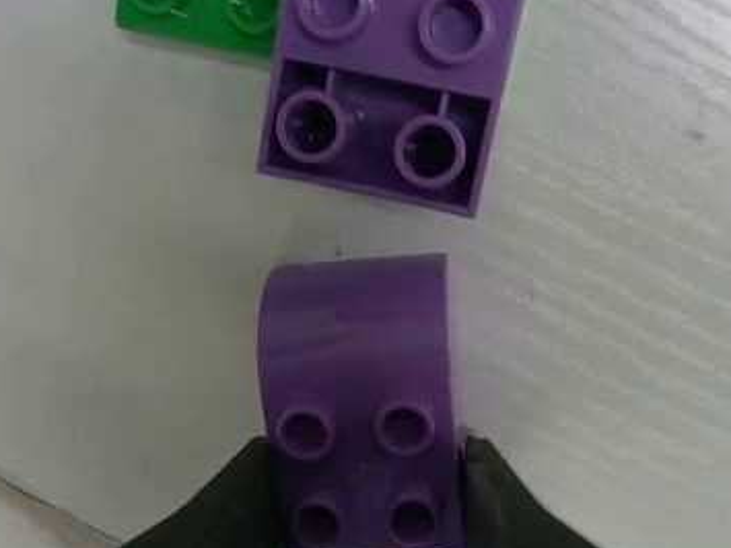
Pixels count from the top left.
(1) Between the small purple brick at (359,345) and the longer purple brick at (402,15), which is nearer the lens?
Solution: the longer purple brick
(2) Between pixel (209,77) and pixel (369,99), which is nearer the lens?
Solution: pixel (369,99)
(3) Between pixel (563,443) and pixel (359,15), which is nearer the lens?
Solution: pixel (359,15)
